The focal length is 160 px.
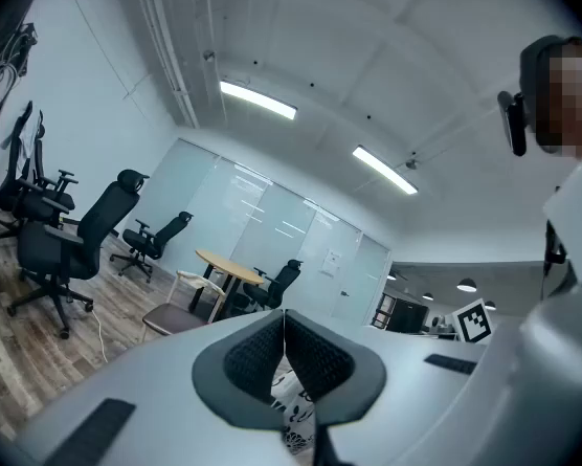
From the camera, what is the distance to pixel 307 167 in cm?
315.3

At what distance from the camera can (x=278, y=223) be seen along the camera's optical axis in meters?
2.88

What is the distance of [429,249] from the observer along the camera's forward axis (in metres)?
2.61

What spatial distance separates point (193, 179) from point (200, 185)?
215 millimetres

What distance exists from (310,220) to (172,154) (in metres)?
3.17

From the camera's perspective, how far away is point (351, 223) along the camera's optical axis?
3.20m

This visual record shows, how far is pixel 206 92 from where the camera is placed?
2.51 m

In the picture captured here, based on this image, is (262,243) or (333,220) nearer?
(262,243)

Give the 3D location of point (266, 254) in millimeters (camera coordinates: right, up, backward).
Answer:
(-431, -390, -2757)

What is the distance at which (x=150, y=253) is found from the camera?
1707mm

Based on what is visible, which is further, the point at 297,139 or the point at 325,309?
the point at 297,139

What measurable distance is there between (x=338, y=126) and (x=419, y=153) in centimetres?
155.1

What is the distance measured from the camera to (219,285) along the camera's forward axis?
2.44m

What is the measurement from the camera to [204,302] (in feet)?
6.90

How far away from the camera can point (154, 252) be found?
1.74m

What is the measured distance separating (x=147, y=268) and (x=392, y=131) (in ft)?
15.23

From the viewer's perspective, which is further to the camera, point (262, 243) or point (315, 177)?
point (315, 177)

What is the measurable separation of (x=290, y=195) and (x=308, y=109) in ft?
5.45

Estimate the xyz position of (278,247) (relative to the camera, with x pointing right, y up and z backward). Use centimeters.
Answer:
(-21.4, -26.4, -282.2)

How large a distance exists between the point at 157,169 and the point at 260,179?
216.9 centimetres

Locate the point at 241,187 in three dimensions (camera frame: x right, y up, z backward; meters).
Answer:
(-0.923, 0.844, -2.818)

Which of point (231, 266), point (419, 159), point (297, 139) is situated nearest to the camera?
point (231, 266)

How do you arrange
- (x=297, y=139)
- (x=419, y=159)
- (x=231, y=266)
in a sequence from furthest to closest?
(x=297, y=139), (x=419, y=159), (x=231, y=266)
